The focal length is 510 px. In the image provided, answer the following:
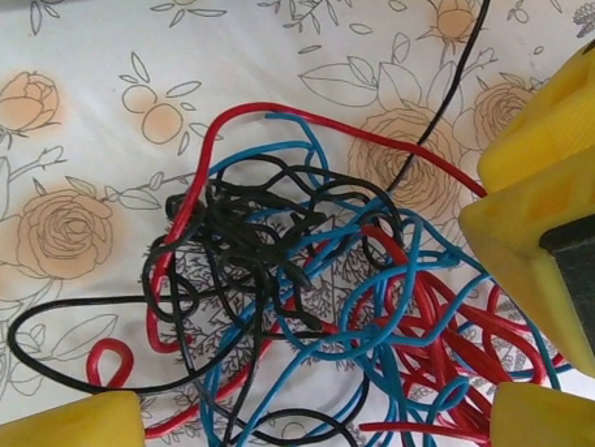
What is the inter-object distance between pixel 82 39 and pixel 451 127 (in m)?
0.119

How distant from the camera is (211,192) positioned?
0.142 meters

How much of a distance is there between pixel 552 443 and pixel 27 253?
5.43 inches

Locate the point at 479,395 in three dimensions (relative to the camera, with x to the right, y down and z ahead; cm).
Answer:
(5.4, 5.1, 15.0)

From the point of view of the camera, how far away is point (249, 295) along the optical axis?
0.504ft

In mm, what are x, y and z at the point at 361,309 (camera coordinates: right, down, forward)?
(19, 26, 153)

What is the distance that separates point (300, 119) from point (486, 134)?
0.210 feet

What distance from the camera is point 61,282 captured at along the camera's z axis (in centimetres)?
14.6

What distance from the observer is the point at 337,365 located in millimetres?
156

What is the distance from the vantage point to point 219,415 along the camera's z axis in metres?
0.150

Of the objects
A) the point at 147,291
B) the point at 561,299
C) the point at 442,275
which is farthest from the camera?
the point at 442,275

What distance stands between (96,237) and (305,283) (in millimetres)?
63

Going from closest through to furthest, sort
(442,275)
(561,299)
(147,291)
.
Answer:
1. (561,299)
2. (147,291)
3. (442,275)

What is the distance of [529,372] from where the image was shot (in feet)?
0.536

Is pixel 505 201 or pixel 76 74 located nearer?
pixel 505 201

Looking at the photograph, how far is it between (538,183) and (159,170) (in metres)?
0.105

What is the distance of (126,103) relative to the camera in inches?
6.03

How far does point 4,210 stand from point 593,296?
5.81 inches

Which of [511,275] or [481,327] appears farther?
[481,327]

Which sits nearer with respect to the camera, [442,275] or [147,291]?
[147,291]

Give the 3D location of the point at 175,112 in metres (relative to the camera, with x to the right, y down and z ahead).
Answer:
(-0.037, -0.034, 0.155)

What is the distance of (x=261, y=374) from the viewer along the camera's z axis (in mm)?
153

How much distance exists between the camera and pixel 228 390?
0.150m
